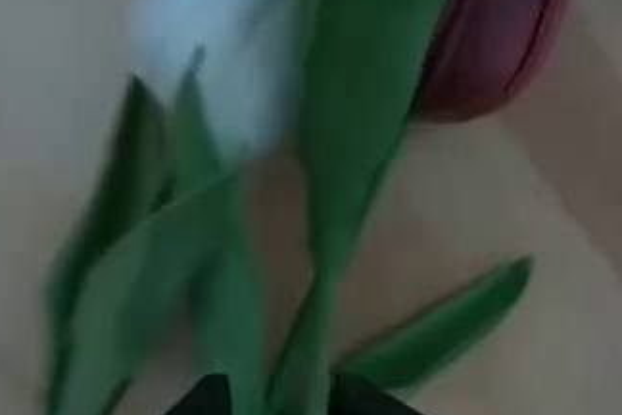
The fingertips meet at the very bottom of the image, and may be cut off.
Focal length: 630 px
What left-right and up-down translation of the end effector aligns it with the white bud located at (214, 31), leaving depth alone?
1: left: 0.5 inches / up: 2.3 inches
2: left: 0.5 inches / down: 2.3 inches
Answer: 1
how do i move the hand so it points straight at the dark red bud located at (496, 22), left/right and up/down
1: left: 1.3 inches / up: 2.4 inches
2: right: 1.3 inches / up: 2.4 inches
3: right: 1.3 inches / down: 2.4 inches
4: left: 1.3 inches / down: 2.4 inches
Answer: 2
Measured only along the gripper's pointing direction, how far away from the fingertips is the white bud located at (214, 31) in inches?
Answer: 0.5 inches
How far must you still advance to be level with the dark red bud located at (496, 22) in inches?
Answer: 0.5 inches
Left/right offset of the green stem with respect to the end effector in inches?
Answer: right: 0.3 inches
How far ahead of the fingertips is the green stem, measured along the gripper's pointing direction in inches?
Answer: 0.8 inches
